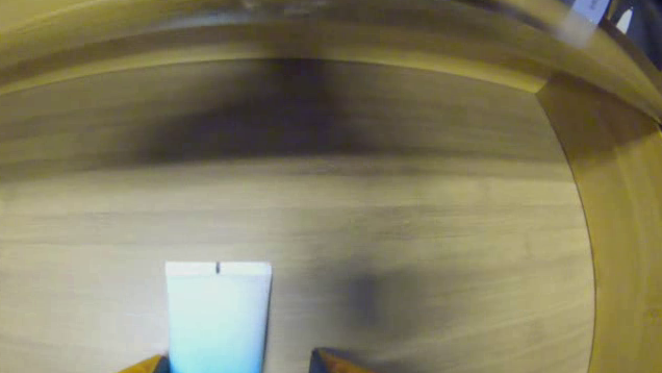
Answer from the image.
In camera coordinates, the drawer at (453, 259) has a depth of 0.175 m.
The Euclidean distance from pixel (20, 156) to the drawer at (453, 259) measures 0.263 m.
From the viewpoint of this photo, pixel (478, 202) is 0.194 m away.
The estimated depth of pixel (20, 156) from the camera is 0.142 m.
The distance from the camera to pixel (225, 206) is 0.159 m.
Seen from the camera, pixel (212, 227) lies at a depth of 0.153 m.
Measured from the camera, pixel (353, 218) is 0.172 m away.
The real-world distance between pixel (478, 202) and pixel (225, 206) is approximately 0.145 m.
